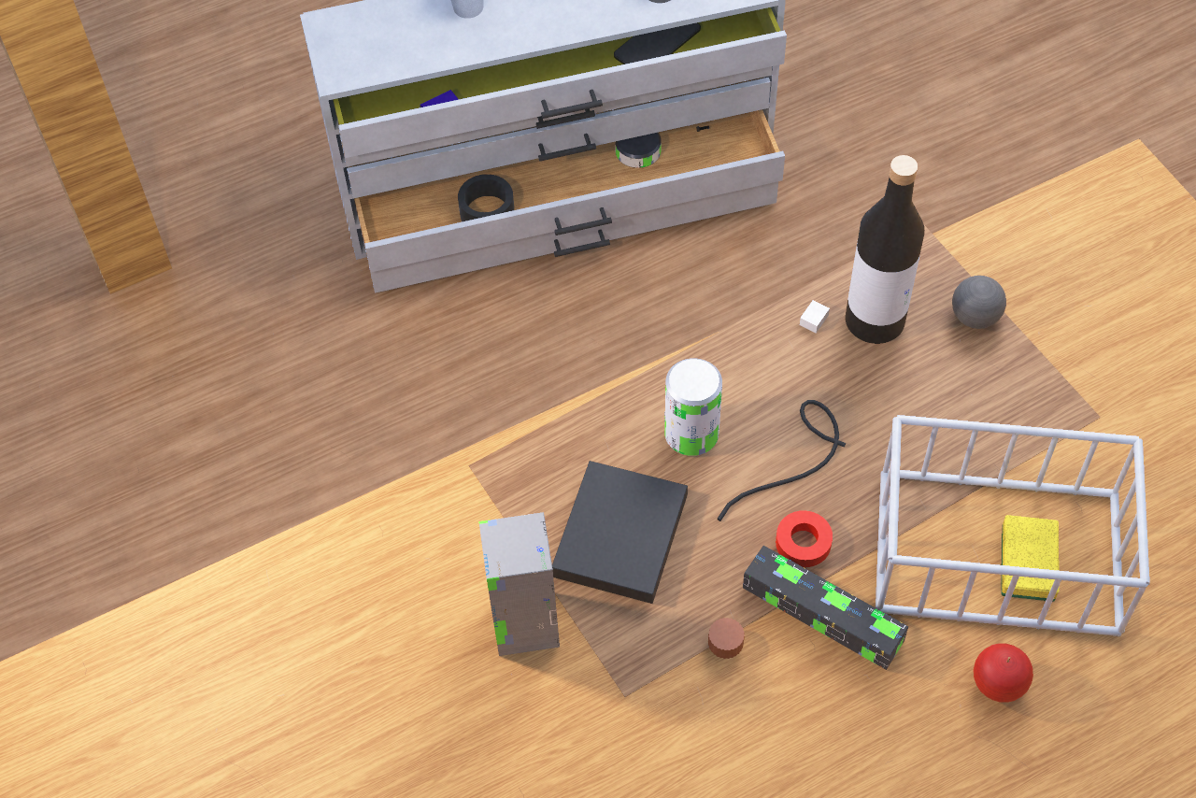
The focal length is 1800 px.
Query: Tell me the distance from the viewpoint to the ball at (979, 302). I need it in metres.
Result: 2.22m.
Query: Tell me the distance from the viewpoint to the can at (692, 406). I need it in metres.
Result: 2.08m.
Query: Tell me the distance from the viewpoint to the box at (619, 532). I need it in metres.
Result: 2.10m.
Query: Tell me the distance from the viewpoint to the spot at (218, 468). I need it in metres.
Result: 3.11m.
